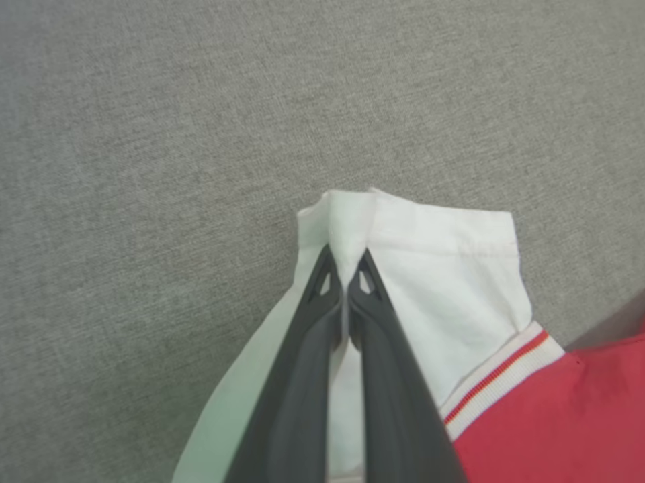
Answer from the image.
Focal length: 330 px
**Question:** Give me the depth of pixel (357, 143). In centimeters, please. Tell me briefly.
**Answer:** Depth: 13.5 centimeters.

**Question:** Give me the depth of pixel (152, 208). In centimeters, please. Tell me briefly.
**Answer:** Depth: 12.0 centimeters.

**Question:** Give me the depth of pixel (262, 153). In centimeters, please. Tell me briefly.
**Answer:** Depth: 12.9 centimeters.

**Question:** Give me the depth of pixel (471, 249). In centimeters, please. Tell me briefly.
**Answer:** Depth: 13.4 centimeters.

